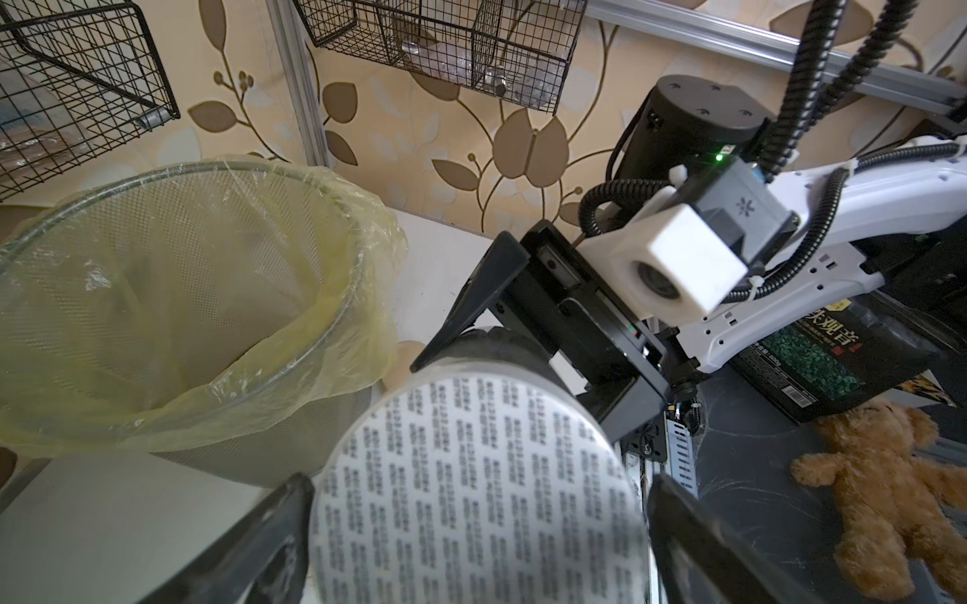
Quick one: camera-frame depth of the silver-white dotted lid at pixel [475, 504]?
The silver-white dotted lid at pixel [475, 504] is at a depth of 80 mm.
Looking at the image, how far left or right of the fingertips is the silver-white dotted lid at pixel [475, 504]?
Taken left-right from the claw, the silver-white dotted lid at pixel [475, 504] is located 2 mm to the left.
